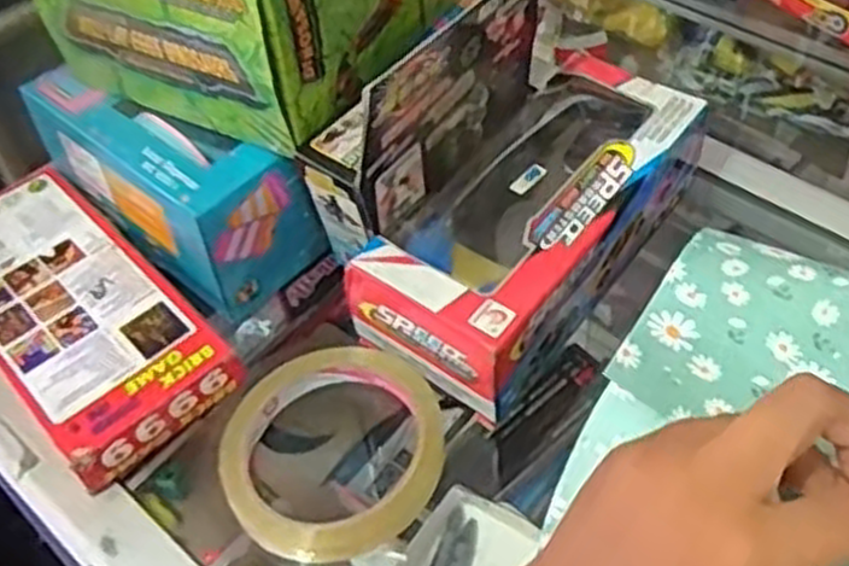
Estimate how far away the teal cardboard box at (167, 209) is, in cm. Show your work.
Edges: (61, 66), (291, 283)
Physical size ≈ 16.6 cm
Size in pixels = sqrt((291 - 61)^2 + (283 - 66)^2) = 316 px
Focal length ≈ 910 px
Distance = focal length * physical size / size in pixels = 910 * 16.6 / 316 = 47.8 cm
